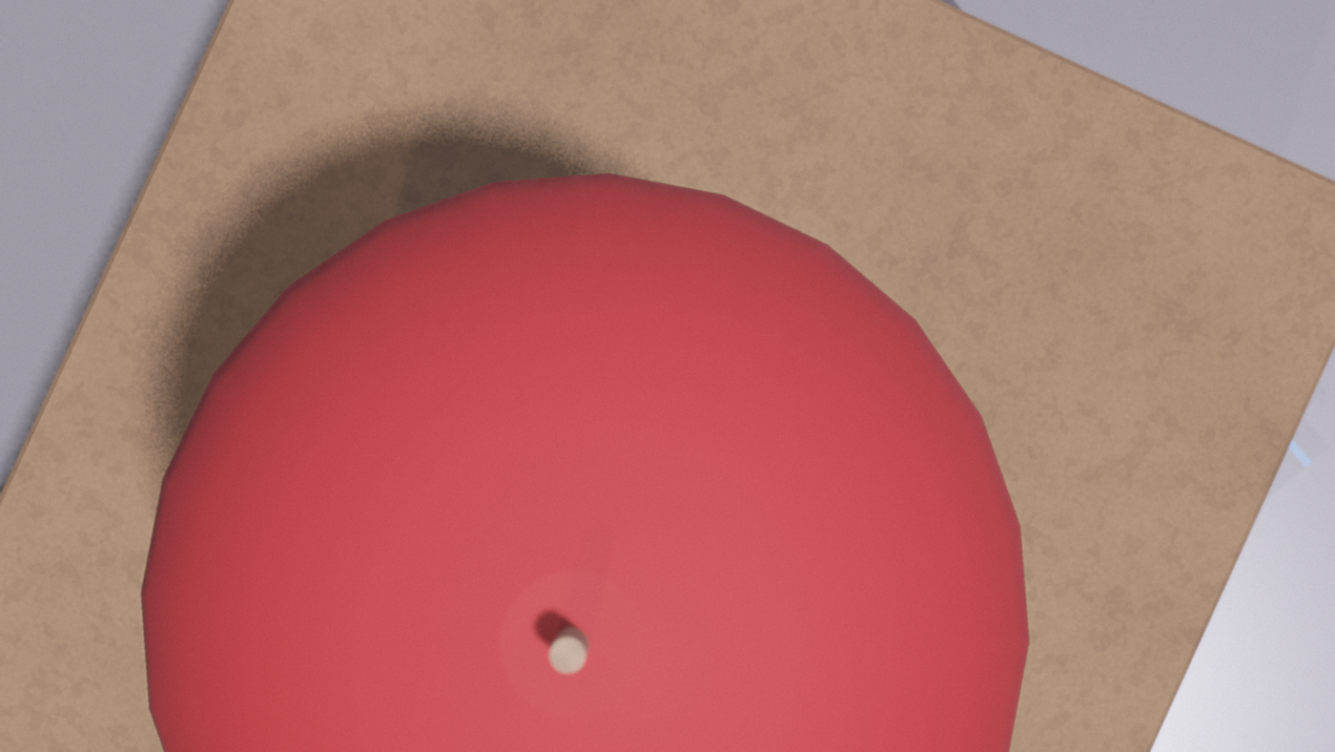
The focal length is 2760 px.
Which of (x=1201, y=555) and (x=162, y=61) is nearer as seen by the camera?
(x=1201, y=555)

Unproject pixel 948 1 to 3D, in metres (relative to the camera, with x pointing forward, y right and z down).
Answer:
(0.470, 0.048, -0.064)

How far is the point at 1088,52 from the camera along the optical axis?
48.7 centimetres

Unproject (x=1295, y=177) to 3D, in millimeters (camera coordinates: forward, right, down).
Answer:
(385, 88, -28)

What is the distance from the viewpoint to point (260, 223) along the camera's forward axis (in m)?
0.385

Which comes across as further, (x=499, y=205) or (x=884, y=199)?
(x=884, y=199)

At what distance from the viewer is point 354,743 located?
0.681 ft

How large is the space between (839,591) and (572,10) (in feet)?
0.627

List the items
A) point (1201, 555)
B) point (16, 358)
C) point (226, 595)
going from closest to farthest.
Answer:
1. point (226, 595)
2. point (1201, 555)
3. point (16, 358)

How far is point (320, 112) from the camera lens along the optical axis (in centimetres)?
38.6

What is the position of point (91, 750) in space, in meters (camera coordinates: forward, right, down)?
(0.384, -0.080, 0.052)

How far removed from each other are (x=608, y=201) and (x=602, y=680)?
42 mm

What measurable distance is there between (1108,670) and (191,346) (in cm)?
13.6

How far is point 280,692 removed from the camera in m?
0.210

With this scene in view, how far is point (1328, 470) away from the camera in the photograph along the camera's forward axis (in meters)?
0.485

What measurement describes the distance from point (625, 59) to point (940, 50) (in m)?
0.044

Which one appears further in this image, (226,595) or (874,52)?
(874,52)

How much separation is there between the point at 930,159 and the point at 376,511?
7.54 inches

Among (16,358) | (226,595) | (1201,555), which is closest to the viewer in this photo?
(226,595)

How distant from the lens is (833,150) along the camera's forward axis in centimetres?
38.6

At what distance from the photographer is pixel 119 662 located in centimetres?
38.4

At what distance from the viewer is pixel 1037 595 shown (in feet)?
1.261

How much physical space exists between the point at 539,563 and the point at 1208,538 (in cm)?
19.9
